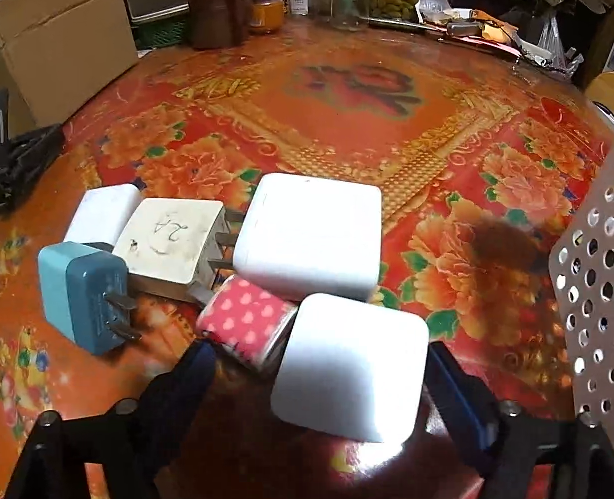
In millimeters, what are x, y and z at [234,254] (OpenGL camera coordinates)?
(-28, -2, -119)

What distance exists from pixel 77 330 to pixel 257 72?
0.304m

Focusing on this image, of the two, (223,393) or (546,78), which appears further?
(546,78)

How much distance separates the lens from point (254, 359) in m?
0.099

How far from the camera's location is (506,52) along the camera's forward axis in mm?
381

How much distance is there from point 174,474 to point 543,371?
0.185 m

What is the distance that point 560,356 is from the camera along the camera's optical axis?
118mm

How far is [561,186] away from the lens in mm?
195

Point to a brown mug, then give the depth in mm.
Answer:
[216, 15], 323 mm

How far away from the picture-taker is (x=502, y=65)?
0.368m

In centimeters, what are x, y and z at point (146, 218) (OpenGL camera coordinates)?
(-8.0, 1.6, -13.9)

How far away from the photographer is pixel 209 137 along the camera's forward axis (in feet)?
0.740

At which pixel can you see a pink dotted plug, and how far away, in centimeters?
(246, 321), 10.5 centimeters

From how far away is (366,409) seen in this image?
83 mm

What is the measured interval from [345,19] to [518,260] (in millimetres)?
453

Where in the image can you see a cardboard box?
(51, 35)

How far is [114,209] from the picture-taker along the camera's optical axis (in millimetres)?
146

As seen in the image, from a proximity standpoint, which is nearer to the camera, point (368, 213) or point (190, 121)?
point (368, 213)

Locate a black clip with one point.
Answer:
[7, 145]

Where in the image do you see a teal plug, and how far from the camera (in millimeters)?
(81, 296), 100 millimeters

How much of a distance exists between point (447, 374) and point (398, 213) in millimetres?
110

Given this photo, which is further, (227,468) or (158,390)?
(227,468)

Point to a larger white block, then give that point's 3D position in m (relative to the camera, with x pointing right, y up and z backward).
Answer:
(309, 235), at (0.001, 0.005, -0.121)
